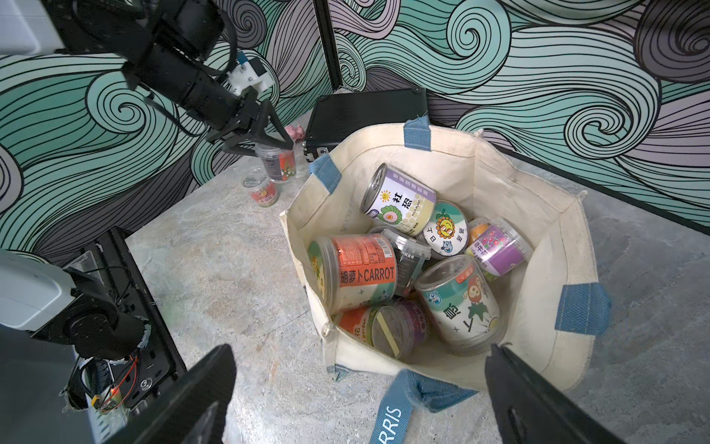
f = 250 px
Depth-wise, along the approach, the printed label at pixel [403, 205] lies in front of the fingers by 0.242 m.
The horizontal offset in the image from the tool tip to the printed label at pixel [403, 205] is 0.053 m to the right.
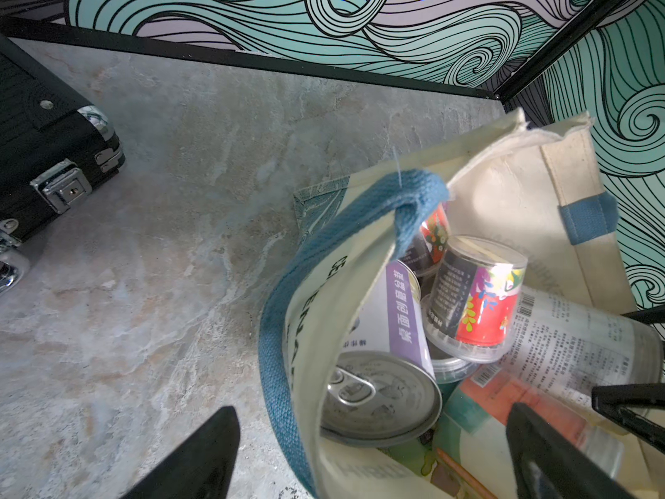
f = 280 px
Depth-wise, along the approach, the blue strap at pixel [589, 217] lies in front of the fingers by 0.187 m.
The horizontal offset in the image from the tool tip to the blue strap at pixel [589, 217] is 0.205 m to the right.
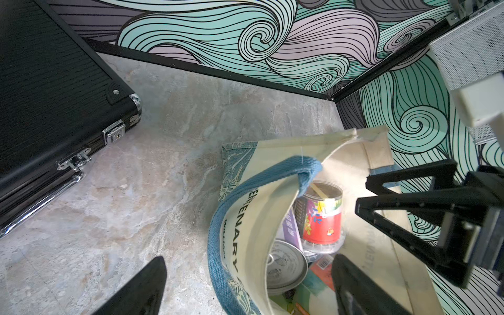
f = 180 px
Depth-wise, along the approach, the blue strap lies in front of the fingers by 0.058 m.
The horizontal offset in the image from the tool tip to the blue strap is 0.044 m to the right.
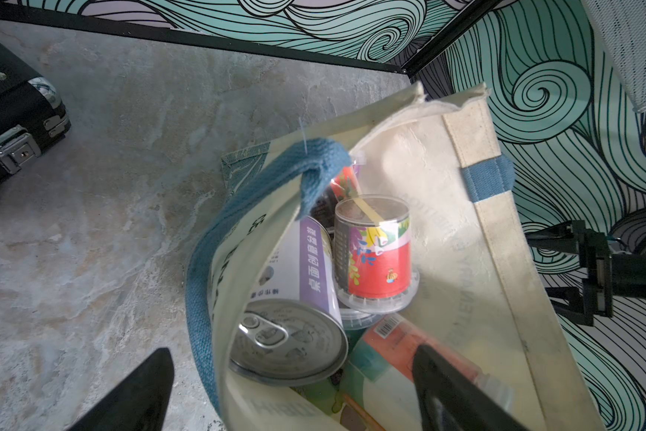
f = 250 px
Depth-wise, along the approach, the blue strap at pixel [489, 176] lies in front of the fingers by 0.193 m.
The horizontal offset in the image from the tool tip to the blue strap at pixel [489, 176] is 0.212 m to the right.
